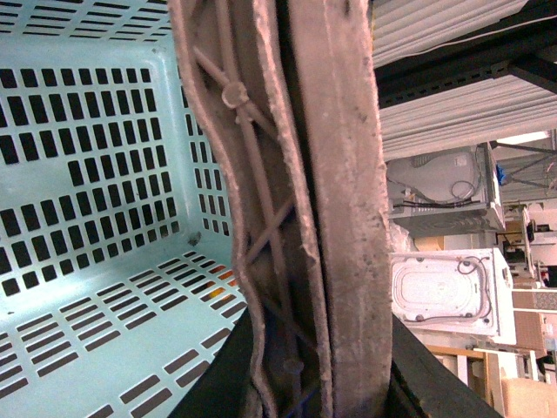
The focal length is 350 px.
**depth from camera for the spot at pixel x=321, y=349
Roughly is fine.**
7 cm

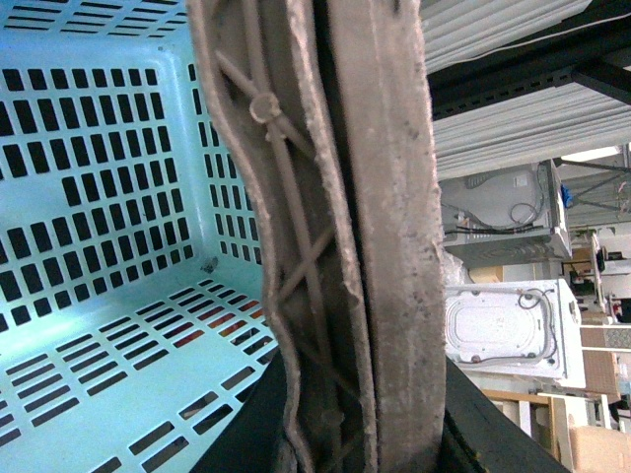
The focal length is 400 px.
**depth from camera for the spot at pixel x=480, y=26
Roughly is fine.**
60 cm

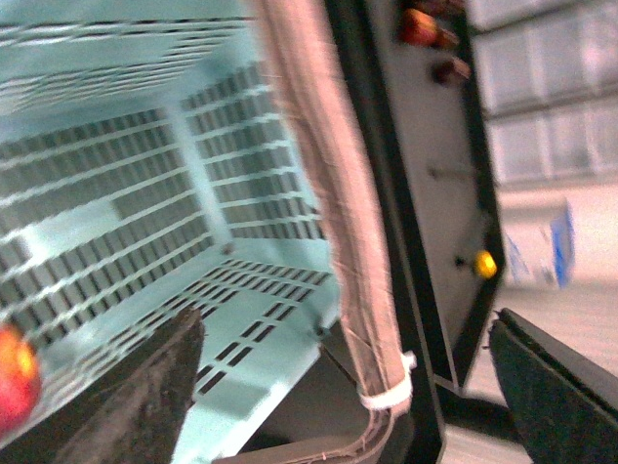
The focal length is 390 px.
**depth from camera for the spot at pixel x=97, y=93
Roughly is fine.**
33 cm

